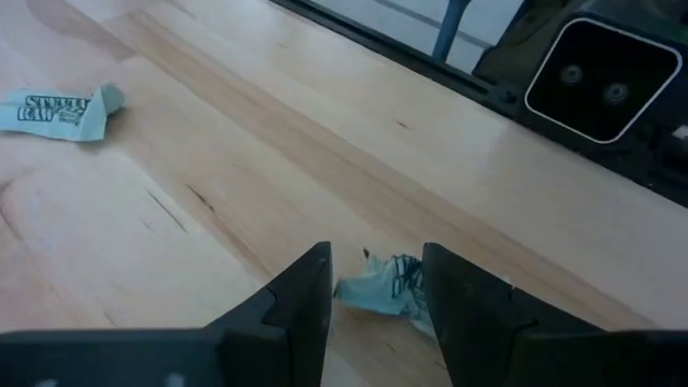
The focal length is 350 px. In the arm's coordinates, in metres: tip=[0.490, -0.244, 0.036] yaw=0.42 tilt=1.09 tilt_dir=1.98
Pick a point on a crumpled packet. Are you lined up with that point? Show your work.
Crumpled packet: at (382, 288)
Where the gripper would land if lowered straight down: (379, 257)
Gap right in the picture ~ 0.000 m
Gap up in the picture ~ -0.011 m
Picture right, in the arm's axes = (cos(yaw), sin(yaw)) = (cos(0.42), sin(0.42)) = (0.913, 0.408)
Picture up, in the arm's axes = (-sin(yaw), cos(yaw)) = (-0.408, 0.913)
Move = gap right * picture right + gap up * picture up = 0.000 * (0.913, 0.408) + (-0.011) * (-0.408, 0.913) = (0.004, -0.010) m
New position = tip + move = (0.490, -0.244) + (0.004, -0.010) = (0.494, -0.254) m
Length of the move = sqrt(0.004**2 + (-0.010)**2) = 0.011 m
Lined up (within 0.02 m)? 0.011 < 0.02, so yes
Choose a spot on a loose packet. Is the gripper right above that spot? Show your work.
Loose packet: at (60, 110)
Where the gripper would land if lowered straight down: (379, 257)
Gap right in the picture ~ -0.137 m
Gap up in the picture ~ 0.070 m
Picture right, in the arm's axes = (cos(yaw), sin(yaw)) = (cos(0.42), sin(0.42)) = (0.913, 0.408)
Picture up, in the arm's axes = (-sin(yaw), cos(yaw)) = (-0.408, 0.913)
Move = gap right * picture right + gap up * picture up = -0.137 * (0.913, 0.408) + 0.070 * (-0.408, 0.913) = (-0.154, 0.008) m
New position = tip + move = (0.490, -0.244) + (-0.154, 0.008) = (0.336, -0.236) m
Length of the move = sqrt((-0.154)**2 + 0.008**2) = 0.154 m
Lined up (within 0.02 m)? 0.154 >= 0.02, so no
